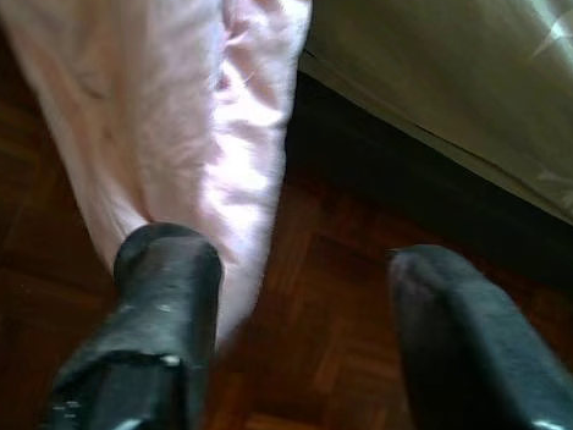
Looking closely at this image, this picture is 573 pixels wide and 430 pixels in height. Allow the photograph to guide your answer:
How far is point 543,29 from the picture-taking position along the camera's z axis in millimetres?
403

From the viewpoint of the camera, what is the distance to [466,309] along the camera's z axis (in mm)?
69

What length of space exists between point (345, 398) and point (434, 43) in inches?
26.28

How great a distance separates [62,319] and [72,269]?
6.8 cm

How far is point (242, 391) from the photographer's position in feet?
2.549

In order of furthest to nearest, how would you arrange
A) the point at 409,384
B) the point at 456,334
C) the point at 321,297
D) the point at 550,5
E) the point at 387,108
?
the point at 321,297, the point at 387,108, the point at 550,5, the point at 409,384, the point at 456,334

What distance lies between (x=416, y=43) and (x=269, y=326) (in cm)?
52.0

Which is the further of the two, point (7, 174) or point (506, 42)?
point (7, 174)

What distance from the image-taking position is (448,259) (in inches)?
3.45

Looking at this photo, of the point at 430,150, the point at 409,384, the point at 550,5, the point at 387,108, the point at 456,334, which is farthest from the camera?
the point at 430,150

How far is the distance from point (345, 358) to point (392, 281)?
810 millimetres

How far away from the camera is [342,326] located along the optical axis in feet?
2.830

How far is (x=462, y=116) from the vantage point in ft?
1.687

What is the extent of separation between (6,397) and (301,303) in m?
0.449

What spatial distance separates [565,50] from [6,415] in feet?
2.420

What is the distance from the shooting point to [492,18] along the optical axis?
1.268ft

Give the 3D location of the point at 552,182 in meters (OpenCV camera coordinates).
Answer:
(0.330, -0.040, 0.617)

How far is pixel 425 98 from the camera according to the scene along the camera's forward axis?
490 mm

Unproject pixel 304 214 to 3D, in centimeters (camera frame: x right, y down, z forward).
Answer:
(2.8, 0.0, 80.6)

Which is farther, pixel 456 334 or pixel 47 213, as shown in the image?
pixel 47 213

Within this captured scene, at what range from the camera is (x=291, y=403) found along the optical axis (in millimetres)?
822

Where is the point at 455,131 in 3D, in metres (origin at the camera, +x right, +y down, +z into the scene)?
(0.187, -0.093, 0.554)
